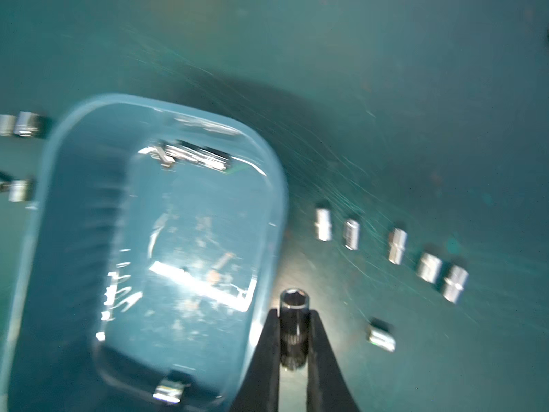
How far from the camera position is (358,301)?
19.9cm

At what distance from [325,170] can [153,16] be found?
0.679 feet

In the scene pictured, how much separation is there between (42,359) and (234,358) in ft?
0.476

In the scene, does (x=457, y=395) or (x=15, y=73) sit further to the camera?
(x=15, y=73)

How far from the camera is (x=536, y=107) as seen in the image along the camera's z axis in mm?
183

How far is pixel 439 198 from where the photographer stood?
0.627 feet

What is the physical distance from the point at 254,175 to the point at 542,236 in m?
0.245

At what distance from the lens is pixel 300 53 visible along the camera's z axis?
20.1 centimetres

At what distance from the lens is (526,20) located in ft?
0.600

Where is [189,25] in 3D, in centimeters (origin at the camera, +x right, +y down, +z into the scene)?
(-7.8, -15.4, 21.0)

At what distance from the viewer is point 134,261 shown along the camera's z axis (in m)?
0.216

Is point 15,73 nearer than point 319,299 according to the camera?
No

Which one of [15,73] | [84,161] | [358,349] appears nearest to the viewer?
[84,161]

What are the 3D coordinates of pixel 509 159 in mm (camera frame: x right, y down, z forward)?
(196, -36, 185)

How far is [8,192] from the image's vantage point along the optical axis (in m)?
0.229

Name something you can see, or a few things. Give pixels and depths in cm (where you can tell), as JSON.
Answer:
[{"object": "dark socket", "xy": [294, 302], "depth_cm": 8.9}, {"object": "stray socket", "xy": [381, 334], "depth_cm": 19.1}, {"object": "storage box", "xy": [279, 214]}]

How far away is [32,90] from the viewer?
226 mm

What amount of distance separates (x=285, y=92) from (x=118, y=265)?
0.211 meters
